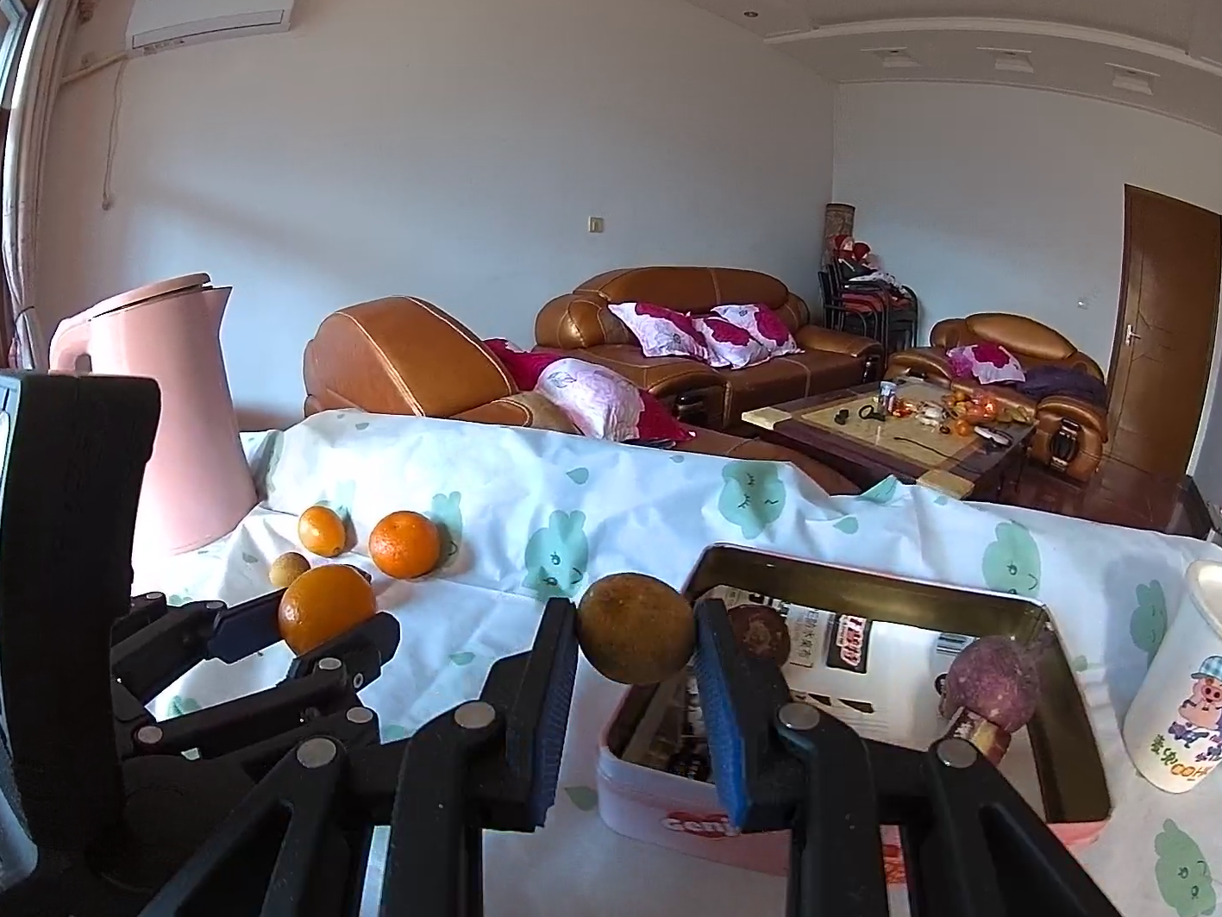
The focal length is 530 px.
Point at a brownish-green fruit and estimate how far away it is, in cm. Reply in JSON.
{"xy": [636, 625], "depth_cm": 11.0}
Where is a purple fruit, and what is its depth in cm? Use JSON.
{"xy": [993, 680], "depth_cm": 18.2}
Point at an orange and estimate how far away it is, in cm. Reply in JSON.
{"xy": [326, 609], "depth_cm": 15.7}
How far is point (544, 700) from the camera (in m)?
0.085
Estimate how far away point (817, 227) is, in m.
3.997
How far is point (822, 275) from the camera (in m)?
3.878
